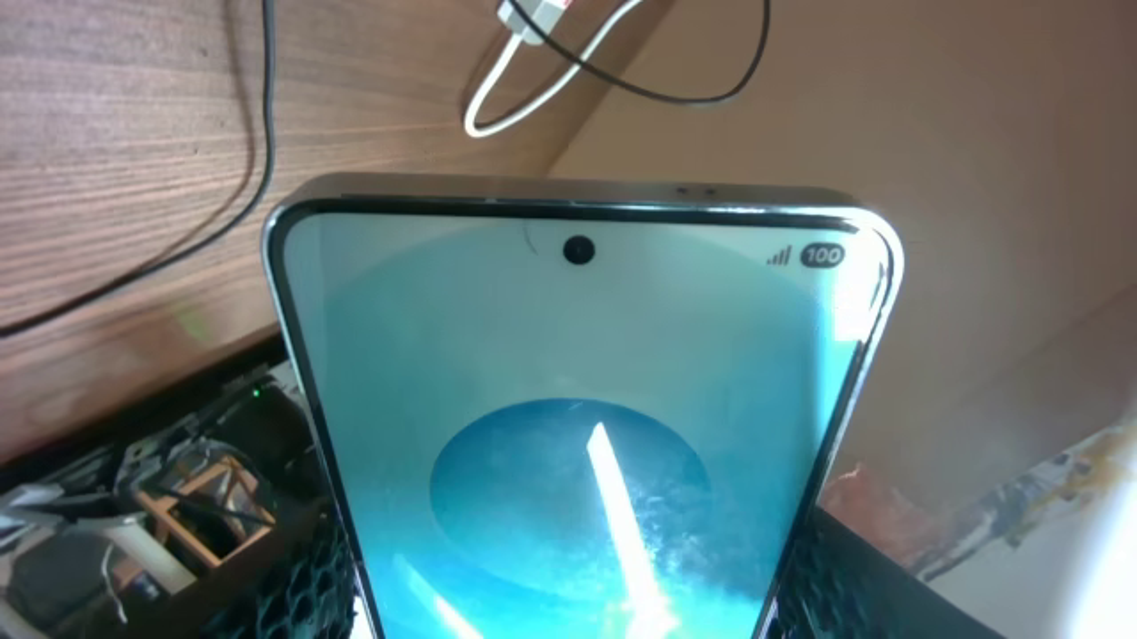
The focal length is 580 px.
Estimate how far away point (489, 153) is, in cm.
58.8
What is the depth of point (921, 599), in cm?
6.2
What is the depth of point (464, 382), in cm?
7.3
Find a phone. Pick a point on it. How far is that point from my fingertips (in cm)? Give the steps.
Where the fingertips would meet: at (564, 524), depth ≈ 9.5 cm
Phone: at (581, 347), depth ≈ 7.0 cm
Forward = object depth − fingertip depth = 7.0 − 9.5 = -2.5 cm
Right of the fingertips ≈ 0.2 cm
Down from the fingertips ≈ -3.1 cm
Total distance = √(forward² + right² + down²) = √((-2.5)² + 0.2² + (-3.1)²) = 4.0 cm
